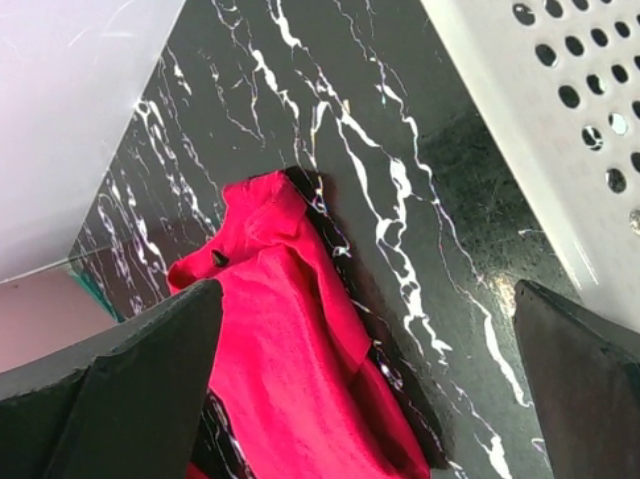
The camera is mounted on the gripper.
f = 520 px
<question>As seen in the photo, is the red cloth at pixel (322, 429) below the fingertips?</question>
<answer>yes</answer>
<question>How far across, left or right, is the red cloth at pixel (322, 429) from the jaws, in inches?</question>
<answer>left 1.1</answer>
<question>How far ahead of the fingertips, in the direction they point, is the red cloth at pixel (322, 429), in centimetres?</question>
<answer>3.1</answer>
